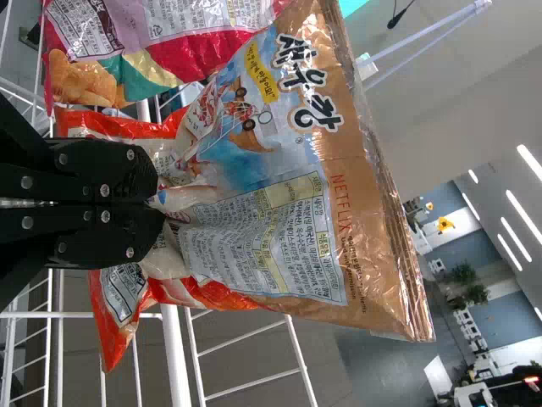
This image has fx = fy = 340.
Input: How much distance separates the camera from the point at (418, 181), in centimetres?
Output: 170 cm
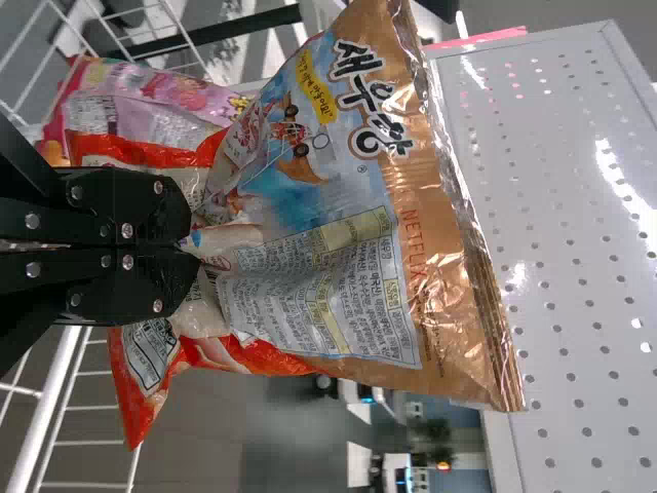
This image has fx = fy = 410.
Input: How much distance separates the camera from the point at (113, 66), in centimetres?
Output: 39 cm
